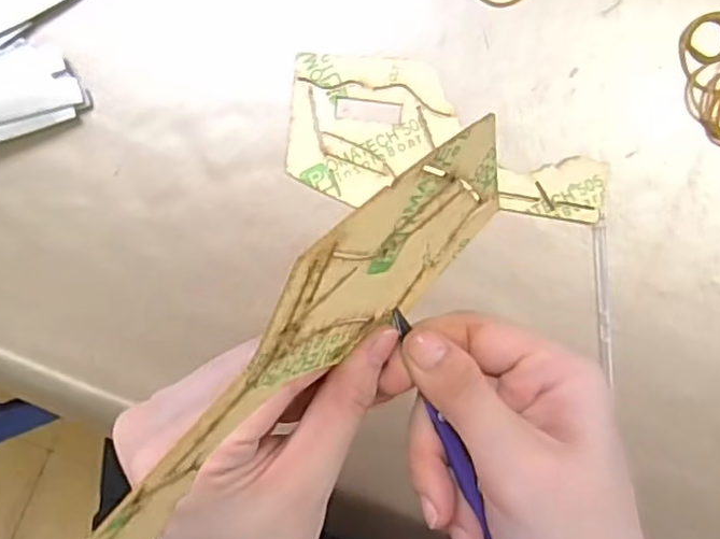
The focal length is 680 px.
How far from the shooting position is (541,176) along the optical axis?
0.35 metres

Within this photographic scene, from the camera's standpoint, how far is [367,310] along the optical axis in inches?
8.71

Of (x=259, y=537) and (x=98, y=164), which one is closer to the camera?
(x=259, y=537)

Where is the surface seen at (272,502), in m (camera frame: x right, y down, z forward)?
(-0.027, 0.072, 0.221)

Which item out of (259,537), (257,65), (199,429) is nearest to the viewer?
(199,429)

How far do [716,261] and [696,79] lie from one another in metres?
0.10

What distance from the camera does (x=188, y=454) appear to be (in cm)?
18.2

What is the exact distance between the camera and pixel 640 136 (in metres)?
0.35

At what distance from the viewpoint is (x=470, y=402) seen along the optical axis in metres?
0.22

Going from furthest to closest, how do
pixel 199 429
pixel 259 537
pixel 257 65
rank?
pixel 257 65 → pixel 259 537 → pixel 199 429

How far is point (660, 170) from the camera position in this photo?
0.35m

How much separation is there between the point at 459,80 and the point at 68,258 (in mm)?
225

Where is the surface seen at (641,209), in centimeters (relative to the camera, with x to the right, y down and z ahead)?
(15.1, -3.3, 35.8)

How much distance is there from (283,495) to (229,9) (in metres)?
0.25

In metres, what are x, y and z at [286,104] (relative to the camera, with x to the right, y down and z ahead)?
(-0.037, -0.086, 0.352)

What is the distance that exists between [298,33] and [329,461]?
0.728 feet

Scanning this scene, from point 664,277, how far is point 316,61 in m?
0.22

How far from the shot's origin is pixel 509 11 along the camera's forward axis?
34.9 cm

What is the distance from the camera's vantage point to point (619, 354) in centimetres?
36.5

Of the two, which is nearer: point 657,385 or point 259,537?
point 259,537

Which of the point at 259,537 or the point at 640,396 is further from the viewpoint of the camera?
the point at 640,396

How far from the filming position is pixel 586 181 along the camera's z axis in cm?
35.2

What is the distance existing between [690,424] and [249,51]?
307mm
